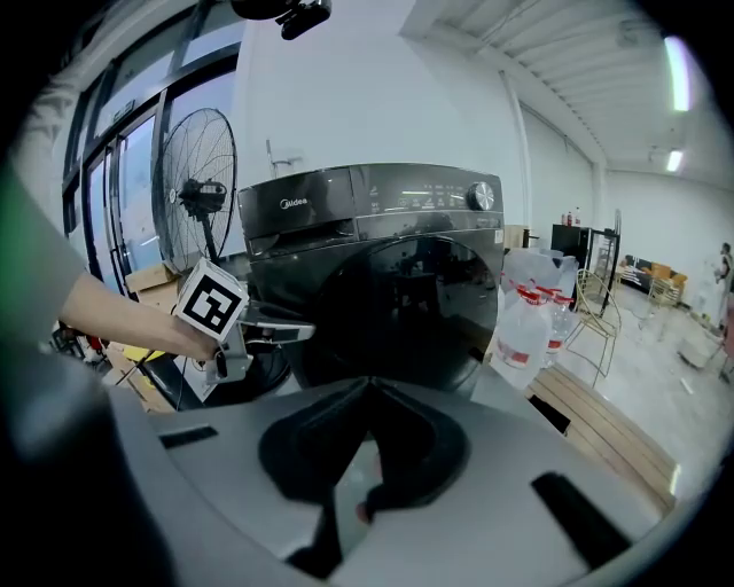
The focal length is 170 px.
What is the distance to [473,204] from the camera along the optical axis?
32.9 cm

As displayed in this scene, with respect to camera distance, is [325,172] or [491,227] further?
[491,227]

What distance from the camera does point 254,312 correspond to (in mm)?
217

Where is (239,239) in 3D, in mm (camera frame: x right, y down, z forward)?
(-1007, -414, 1121)

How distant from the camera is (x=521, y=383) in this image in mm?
690

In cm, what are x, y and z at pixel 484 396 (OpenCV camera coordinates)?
(57.3, 51.8, 70.3)

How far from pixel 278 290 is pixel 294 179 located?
0.203 meters

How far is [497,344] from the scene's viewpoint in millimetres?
811

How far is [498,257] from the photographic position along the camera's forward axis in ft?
1.311

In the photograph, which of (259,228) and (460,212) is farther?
(460,212)

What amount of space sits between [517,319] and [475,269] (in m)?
0.601

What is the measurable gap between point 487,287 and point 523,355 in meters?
0.610

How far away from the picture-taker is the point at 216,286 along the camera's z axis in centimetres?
15.3

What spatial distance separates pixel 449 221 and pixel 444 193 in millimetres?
59

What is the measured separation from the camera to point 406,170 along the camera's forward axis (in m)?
0.280

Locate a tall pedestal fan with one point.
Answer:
(194,189)

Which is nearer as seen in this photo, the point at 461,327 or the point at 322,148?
the point at 461,327

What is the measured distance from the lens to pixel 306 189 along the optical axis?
26.1 centimetres
